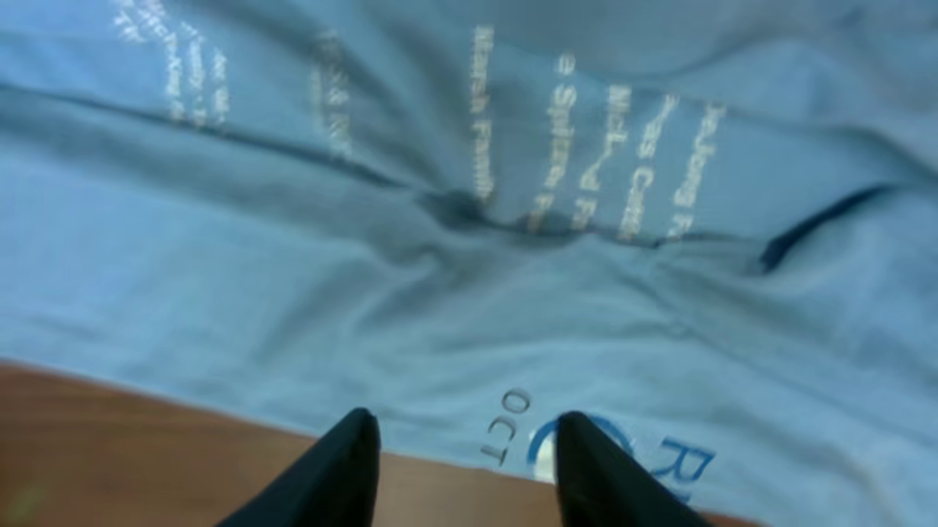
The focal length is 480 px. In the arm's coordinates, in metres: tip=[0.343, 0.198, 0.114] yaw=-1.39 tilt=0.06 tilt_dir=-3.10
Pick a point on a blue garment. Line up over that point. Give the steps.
Blue garment: pixel (474, 217)
Going straight down, the gripper lands at: (468, 209)
Error right in the image ≈ 0.002 m
Error up in the image ≈ -0.003 m
Image right, in the arm's axes = (cos(yaw), sin(yaw)) = (cos(-1.39), sin(-1.39)) = (0.180, -0.984)
Image up, in the arm's axes = (-sin(yaw), cos(yaw)) = (0.984, 0.180)
Move = error right * image right + error up * image up = 0.002 * (0.180, -0.984) + (-0.003) * (0.984, 0.180) = (-0.003, -0.003) m
Goal = tip + move = (0.343, 0.198) + (-0.003, -0.003) = (0.340, 0.195) m
Distance to move = sqrt((-0.003)^2 + (-0.003)^2) = 0.004 m
Already lined up (within 0.02 m)? 0.004 < 0.02, so yes
